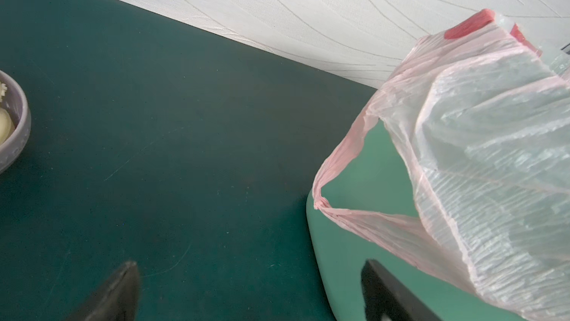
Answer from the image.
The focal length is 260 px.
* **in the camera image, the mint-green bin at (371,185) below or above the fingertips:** Above.
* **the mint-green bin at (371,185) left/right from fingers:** Right by 4.2 inches.
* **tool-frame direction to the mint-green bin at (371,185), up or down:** Down.
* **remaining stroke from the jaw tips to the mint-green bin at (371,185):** 4.7 inches.
